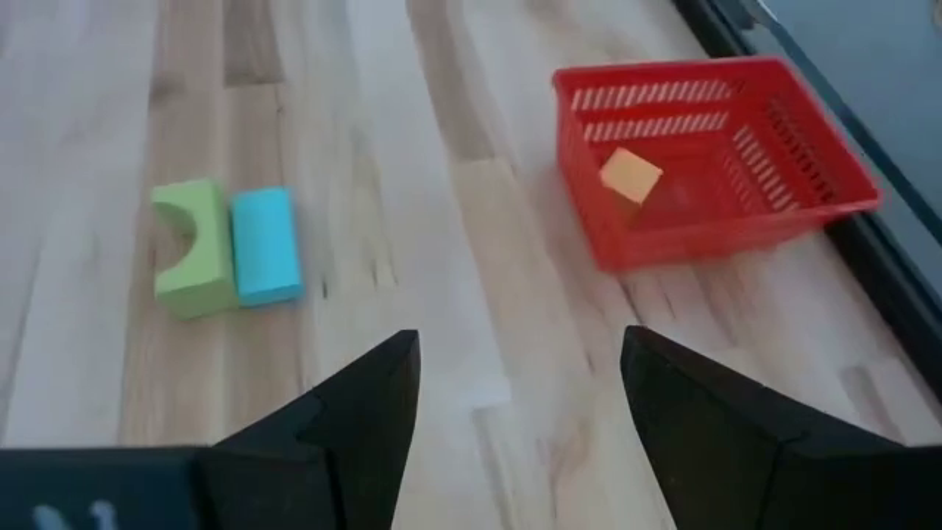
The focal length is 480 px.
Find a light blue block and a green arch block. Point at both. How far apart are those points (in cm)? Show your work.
Light blue block: pixel (270, 281), depth ≈ 23.2 cm
Green arch block: pixel (195, 287), depth ≈ 21.4 cm
Offset across the image ≈ 2.7 cm
Depth offset = 23.2 − 21.4 = 1.8 cm
Total distance = √(offset across the image² + depth offset²) = √(2.7² + 1.8²) = 3.2 cm
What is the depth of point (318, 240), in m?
0.264
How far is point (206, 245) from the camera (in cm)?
22.2
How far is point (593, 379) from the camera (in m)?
0.243
